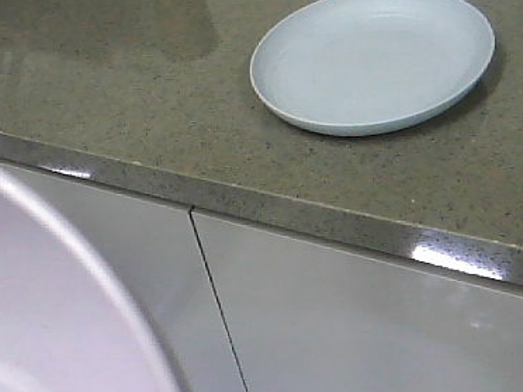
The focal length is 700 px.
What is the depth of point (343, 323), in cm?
73.0
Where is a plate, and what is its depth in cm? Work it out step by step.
Location: (373, 61)
Edges: (253, 84), (494, 36)
Span in the image = √((494 − 253)² + (84 − 36)²) = 246 px
True span ≈ 22.4 cm
Distance = focal length × true span / span in the image = 700 × 22.4 / 246 = 63.7 cm
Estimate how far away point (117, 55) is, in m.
0.83
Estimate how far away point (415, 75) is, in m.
0.67
